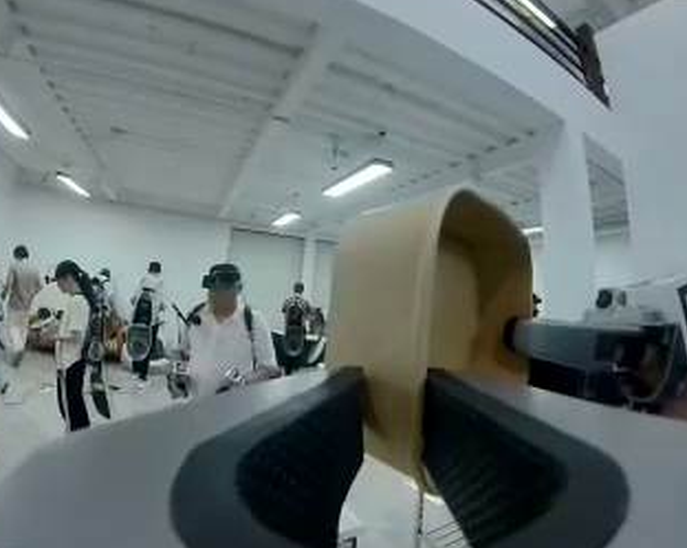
depth at the surface at (494,20) ... 1.35 m.
the surface at (661,51) z-depth ... 1.58 m.
depth to the surface at (575,58) ... 2.14 m.
the surface at (236,331) distance to camera ... 1.86 m.
estimated depth of the surface at (674,155) ... 1.66 m.
the surface at (531,150) observed depth ... 2.37 m.
estimated depth of the surface at (115,395) ... 3.76 m.
